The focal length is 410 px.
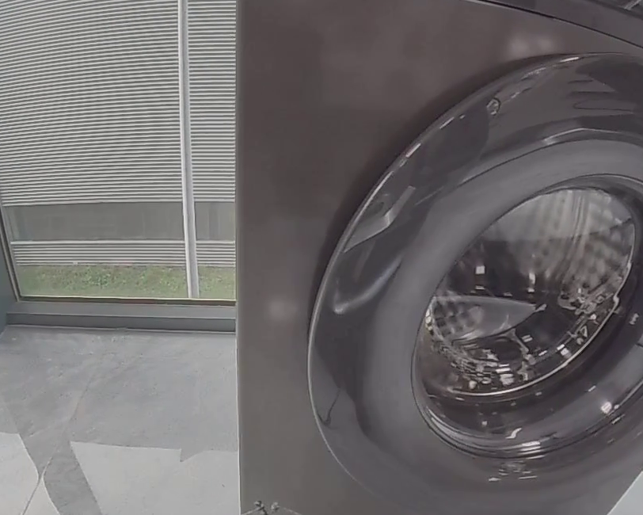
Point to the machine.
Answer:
[513,308]

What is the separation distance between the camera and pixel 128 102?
2.994 ft

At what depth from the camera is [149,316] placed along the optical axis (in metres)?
1.066

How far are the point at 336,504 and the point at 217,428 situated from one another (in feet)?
1.399

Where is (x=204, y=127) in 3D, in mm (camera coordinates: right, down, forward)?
(-278, -323, 963)

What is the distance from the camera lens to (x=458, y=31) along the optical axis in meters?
0.252

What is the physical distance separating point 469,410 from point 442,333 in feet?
0.325

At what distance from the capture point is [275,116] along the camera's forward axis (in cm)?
26.8

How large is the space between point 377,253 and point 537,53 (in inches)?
7.13

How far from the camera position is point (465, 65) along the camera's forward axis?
26.2 cm

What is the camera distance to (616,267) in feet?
1.237

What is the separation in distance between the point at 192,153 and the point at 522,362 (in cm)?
85.3

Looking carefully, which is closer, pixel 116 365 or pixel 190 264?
pixel 116 365

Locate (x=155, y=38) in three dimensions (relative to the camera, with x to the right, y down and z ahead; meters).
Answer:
(-0.372, -0.525, 0.864)

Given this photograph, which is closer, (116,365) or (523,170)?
(523,170)

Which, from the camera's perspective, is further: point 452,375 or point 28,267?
point 28,267

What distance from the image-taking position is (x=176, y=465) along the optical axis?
67.9 centimetres

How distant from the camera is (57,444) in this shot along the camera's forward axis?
2.191 ft
